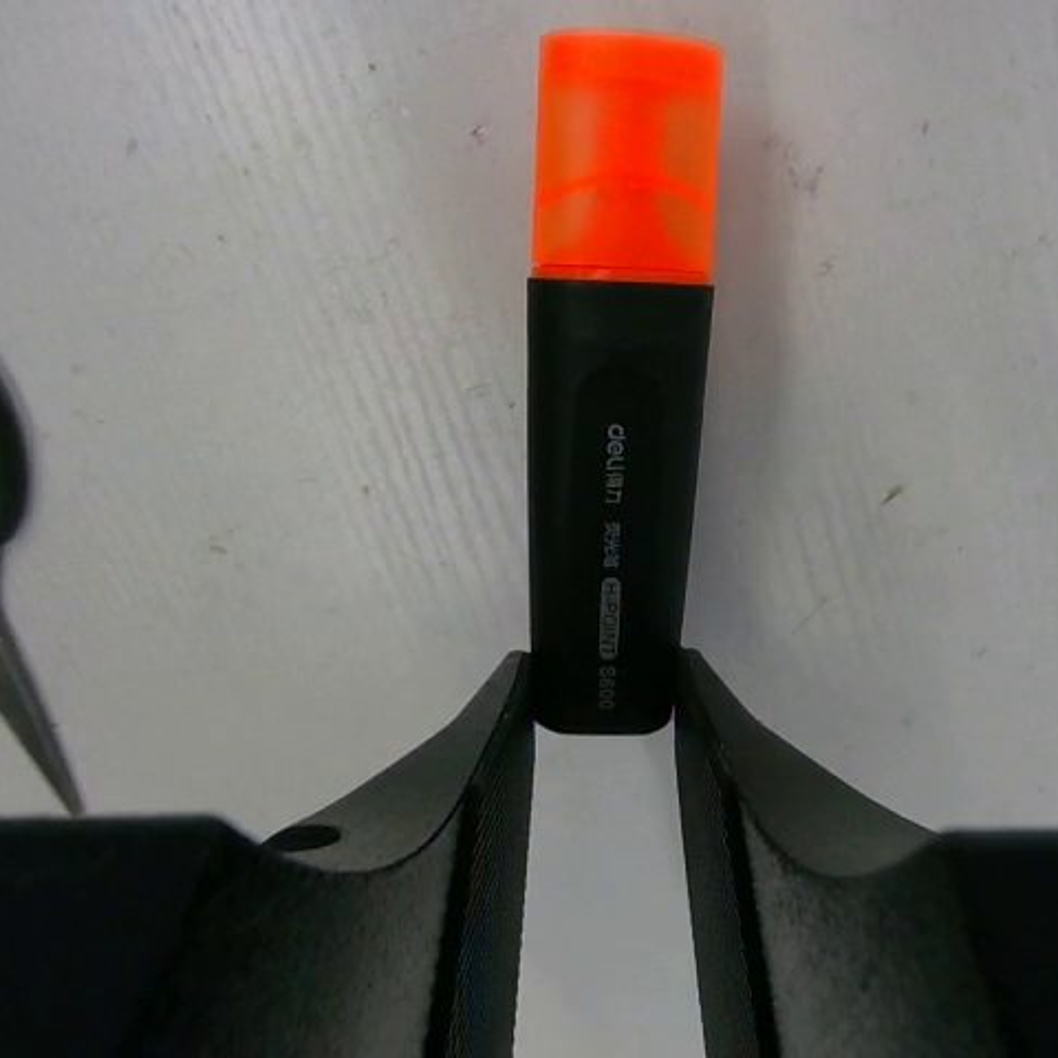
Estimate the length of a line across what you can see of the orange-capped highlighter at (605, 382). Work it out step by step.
True size ≈ 2.5 cm
Edges: (530, 379), (701, 387)
Size in pixels = √((701 − 530)² + (387 − 379)²) = 171 px
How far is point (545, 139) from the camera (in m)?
0.119
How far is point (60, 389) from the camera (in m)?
0.170
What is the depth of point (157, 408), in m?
0.170
